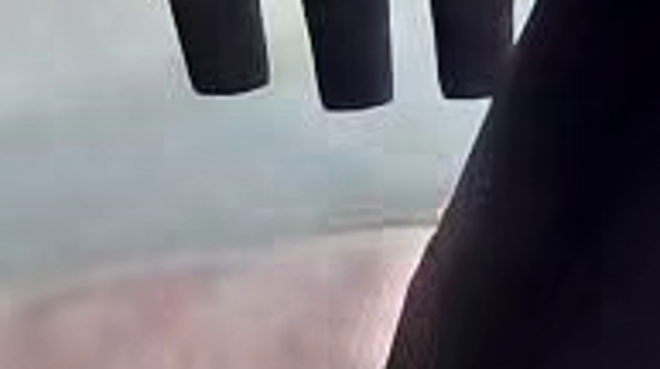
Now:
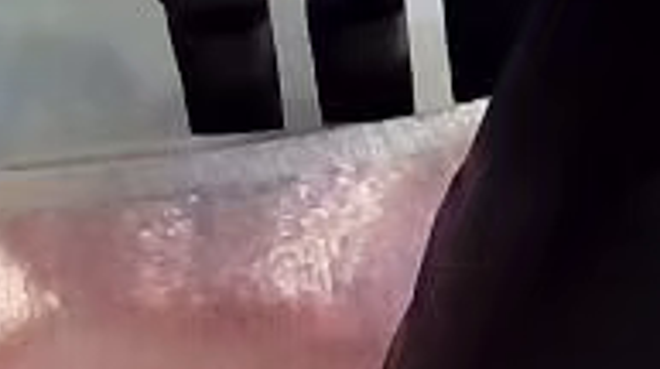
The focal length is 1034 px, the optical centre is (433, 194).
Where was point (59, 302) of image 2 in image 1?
hidden
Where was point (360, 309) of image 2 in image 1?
out of view
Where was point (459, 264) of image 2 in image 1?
on the gripper
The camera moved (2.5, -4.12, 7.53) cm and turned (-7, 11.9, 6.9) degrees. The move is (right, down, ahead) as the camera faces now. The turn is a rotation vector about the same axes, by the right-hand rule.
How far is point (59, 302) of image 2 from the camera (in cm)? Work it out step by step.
In image 1: hidden, so can't triangulate
Depth ~ 12.3 cm
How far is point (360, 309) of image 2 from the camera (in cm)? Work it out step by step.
In image 1: out of view, so can't triangulate
Depth ~ 12.3 cm
